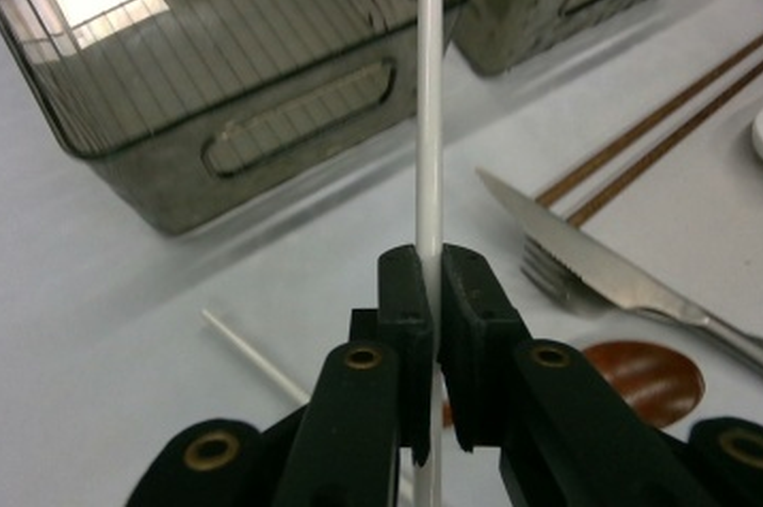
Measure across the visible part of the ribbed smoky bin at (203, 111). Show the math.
Physical size ~ 14.9 cm
Edges: (45, 115), (408, 115)
Size in pixels = 408 - 45 = 363 px
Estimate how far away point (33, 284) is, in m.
0.199
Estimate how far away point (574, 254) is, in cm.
21.5
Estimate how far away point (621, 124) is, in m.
0.258
